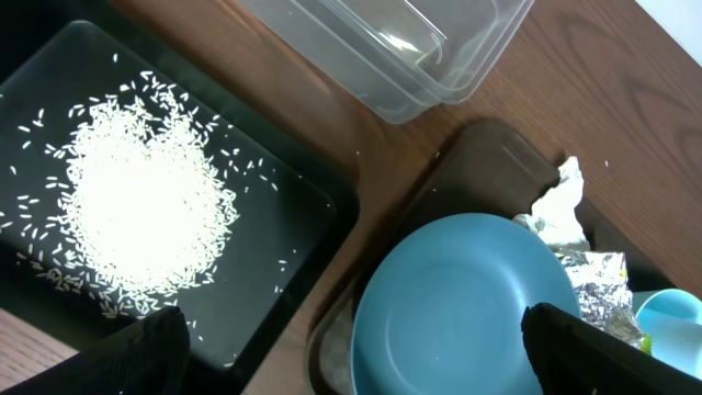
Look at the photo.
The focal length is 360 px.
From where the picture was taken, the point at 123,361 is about 3 in away.
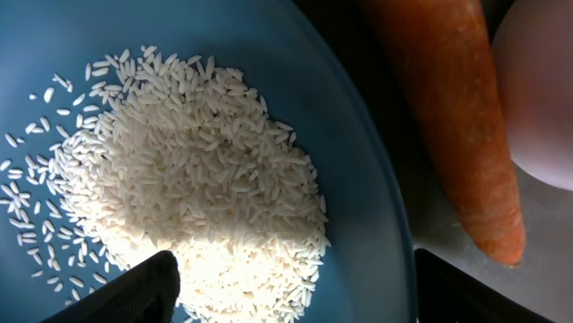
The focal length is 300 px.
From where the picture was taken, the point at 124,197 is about 5 in away.
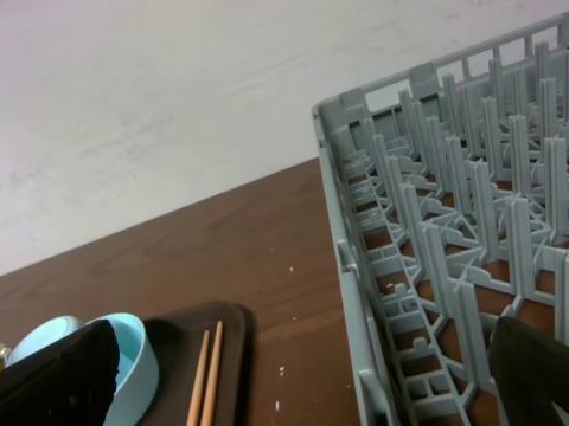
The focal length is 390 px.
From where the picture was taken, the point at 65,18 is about 20 in away.
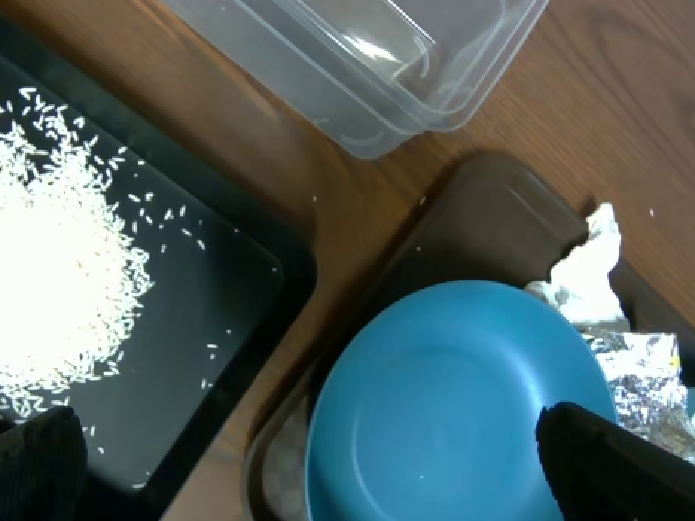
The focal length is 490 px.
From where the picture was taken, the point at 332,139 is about 12 in away.
